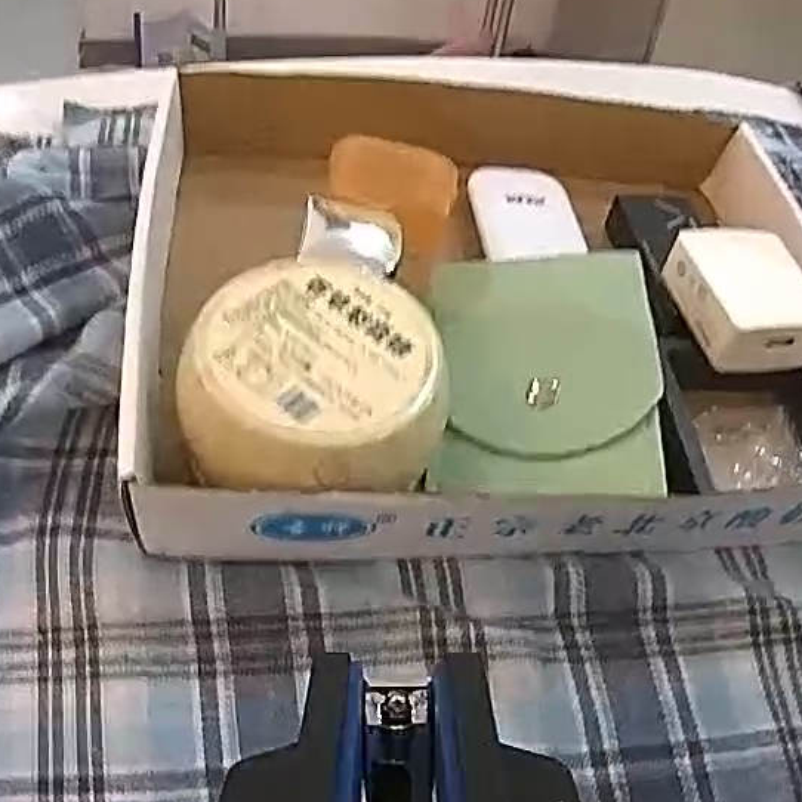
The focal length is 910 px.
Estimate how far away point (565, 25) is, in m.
1.639
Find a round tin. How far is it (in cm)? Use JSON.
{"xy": [311, 375], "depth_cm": 22.8}
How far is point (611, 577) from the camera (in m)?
0.259
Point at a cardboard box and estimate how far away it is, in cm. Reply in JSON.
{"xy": [515, 515], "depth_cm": 23.7}
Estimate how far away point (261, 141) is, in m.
0.341
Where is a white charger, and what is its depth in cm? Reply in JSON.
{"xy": [747, 293], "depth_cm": 28.8}
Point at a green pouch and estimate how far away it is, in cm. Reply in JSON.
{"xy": [552, 379], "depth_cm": 27.2}
